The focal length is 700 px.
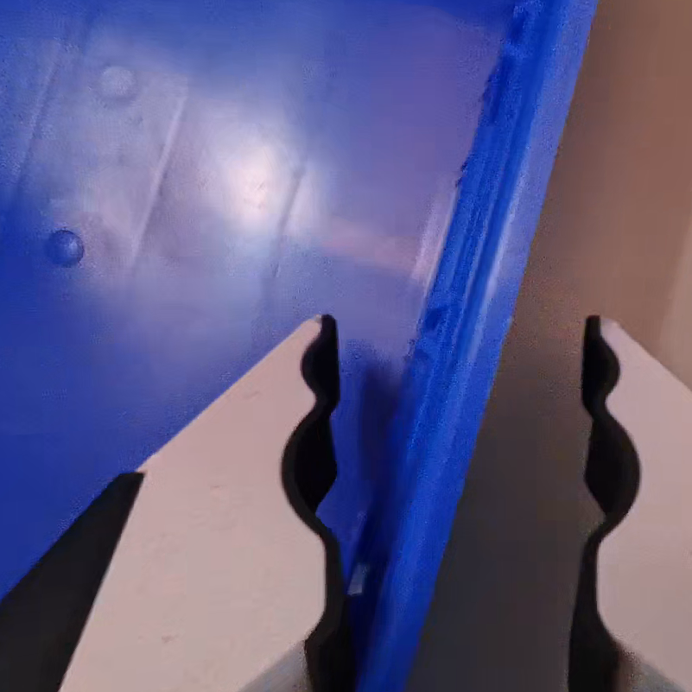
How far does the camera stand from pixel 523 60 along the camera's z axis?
10.6 centimetres

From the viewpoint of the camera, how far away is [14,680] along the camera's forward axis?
0.07m

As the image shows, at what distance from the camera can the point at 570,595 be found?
17.1 centimetres

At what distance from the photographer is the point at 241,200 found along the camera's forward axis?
189 millimetres

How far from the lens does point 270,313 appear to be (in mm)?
186

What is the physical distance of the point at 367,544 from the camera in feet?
0.43

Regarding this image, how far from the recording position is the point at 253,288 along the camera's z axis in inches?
7.36

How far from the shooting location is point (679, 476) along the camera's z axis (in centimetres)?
8.4

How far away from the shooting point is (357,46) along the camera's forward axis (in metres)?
0.19
